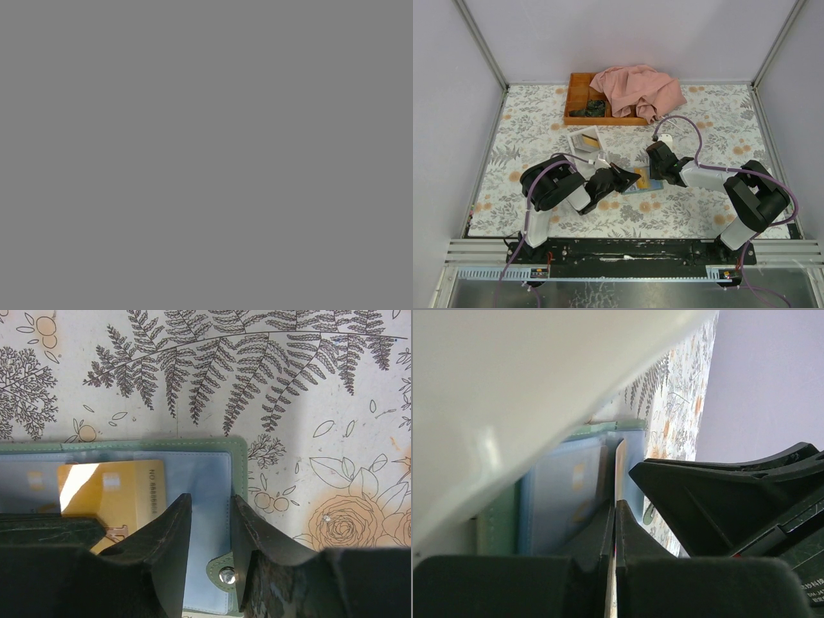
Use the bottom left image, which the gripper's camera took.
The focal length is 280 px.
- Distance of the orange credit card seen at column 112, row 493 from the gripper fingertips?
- 5 cm.
